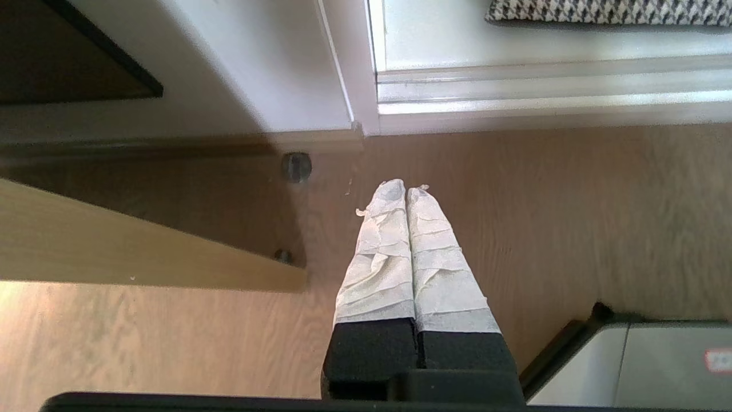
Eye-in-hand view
[INFO] camera depth of pixel 414,71: 27.8 inches
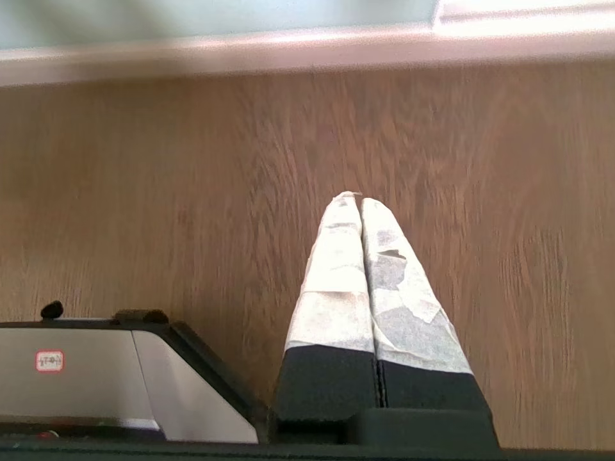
[INFO] camera depth of pixel 197,232: 28.2 inches
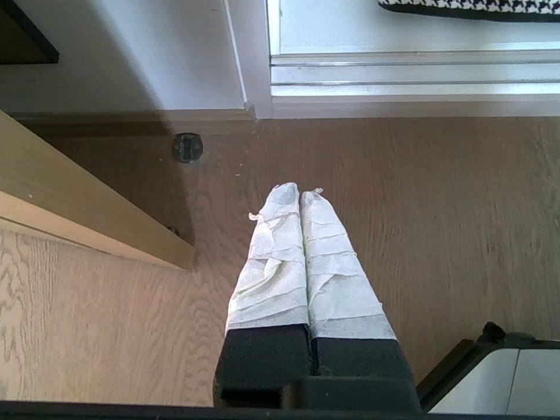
[INFO] camera depth of pixel 448,230: 28.2 inches
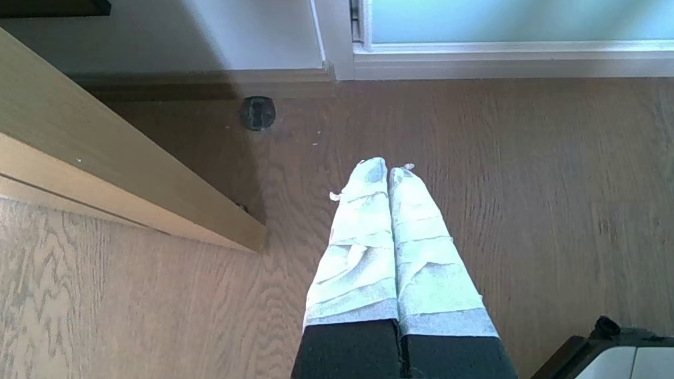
[INFO] camera depth of pixel 100,317: 27.4 inches
